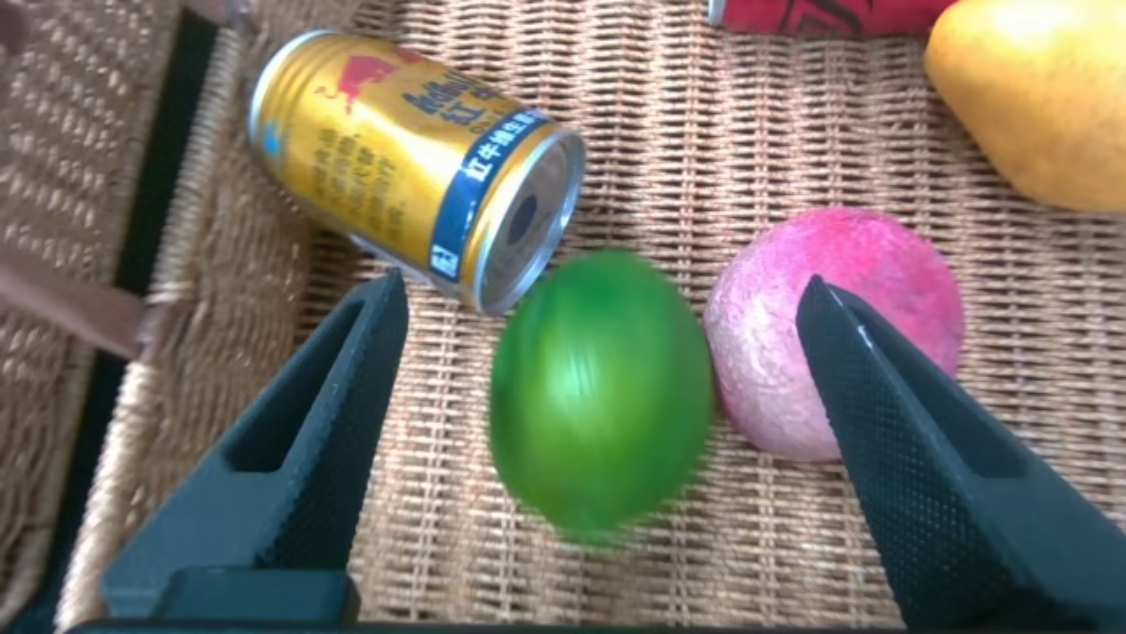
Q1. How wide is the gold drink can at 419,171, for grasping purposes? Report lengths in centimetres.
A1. 6.3 cm

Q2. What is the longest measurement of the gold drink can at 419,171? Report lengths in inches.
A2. 4.3 in

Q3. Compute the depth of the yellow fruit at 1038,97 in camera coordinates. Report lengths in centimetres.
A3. 16.9 cm

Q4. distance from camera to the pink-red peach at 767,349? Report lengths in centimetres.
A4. 14.4 cm

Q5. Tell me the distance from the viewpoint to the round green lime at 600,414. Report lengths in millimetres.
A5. 136 mm

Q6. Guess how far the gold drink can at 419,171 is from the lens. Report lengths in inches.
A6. 6.4 in

